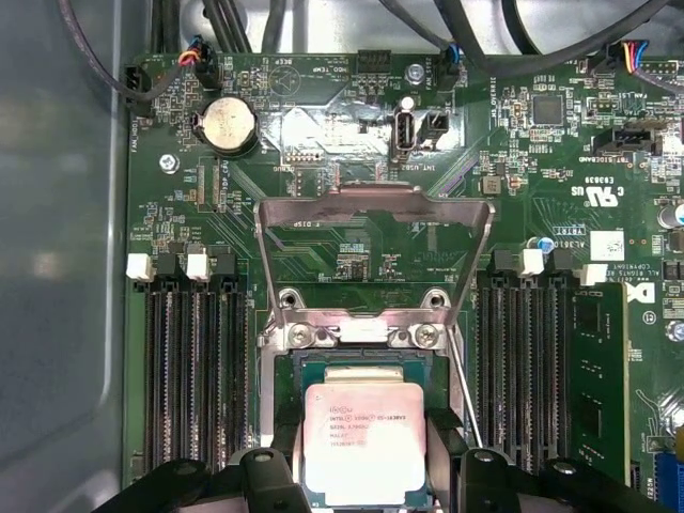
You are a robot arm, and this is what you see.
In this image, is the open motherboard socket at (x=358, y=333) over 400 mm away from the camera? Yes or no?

No

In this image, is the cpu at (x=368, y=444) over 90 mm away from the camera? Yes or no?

Yes

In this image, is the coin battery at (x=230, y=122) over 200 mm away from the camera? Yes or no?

No

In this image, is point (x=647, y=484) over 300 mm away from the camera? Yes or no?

No

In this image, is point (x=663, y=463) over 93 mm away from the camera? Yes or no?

Yes

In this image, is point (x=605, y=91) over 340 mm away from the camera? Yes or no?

No

